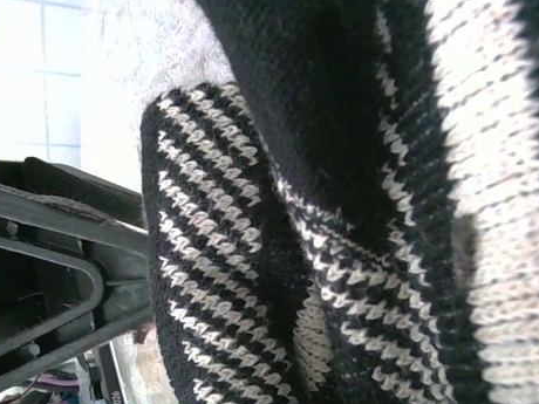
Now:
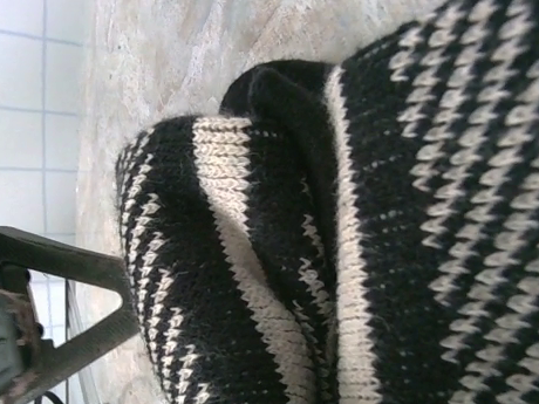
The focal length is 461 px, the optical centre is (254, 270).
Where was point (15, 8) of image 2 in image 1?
out of view
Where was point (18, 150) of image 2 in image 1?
[15, 47]
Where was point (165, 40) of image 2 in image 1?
out of view
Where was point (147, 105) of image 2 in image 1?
out of view
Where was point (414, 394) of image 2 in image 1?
moved
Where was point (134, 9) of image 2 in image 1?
out of view
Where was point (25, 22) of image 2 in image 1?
out of view
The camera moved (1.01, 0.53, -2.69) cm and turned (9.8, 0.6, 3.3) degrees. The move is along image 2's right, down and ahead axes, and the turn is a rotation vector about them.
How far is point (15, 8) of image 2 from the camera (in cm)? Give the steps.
In image 1: out of view, so can't triangulate
Estimated depth: about 41.6 cm
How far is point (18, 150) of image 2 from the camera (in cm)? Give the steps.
In image 1: (15, 47)
Lens distortion: small
Without the rotation = (15, 47) rotated by (-9.8, -0.6, -3.3) degrees = (14, 150)
Shift in x = 14 - 18 = -4 px, too small to triangulate
Estimated depth: about 47.8 cm
